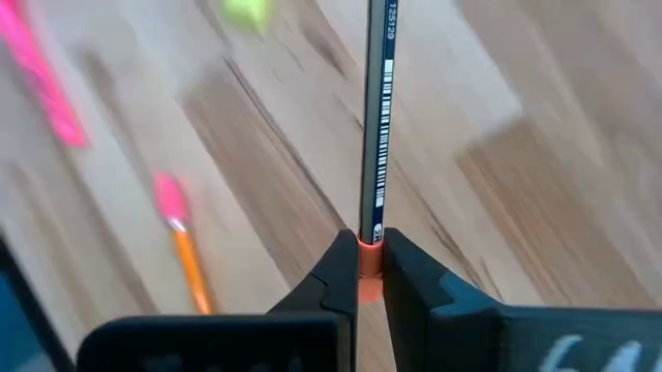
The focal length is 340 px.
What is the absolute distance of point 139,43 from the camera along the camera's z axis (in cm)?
18.0

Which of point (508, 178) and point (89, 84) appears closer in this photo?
point (508, 178)

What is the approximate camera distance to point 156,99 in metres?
0.181

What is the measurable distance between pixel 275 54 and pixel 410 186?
3.44 inches

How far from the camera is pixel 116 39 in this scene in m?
0.185

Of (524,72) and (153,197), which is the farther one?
(153,197)

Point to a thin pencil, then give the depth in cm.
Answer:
(377,134), 8.3 cm

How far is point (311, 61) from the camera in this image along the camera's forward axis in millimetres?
152

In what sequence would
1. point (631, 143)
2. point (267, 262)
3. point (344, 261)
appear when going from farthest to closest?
1. point (267, 262)
2. point (631, 143)
3. point (344, 261)

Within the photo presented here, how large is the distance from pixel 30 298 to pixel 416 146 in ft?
0.935

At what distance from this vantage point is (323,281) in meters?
0.070

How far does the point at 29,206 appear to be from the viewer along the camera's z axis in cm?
22.5

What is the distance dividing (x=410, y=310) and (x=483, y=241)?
0.083 m

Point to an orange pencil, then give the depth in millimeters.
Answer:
(185, 251), 184 millimeters

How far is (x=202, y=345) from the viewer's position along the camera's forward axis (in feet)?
0.115

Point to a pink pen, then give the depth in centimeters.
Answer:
(43, 80), 20.6 centimeters

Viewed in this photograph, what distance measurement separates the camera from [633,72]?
116mm

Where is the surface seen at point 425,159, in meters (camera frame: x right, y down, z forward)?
(0.037, -0.012, 0.142)

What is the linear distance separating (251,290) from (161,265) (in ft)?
0.199

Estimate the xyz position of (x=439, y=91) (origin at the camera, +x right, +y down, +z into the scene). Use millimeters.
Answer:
(41, -39, 137)
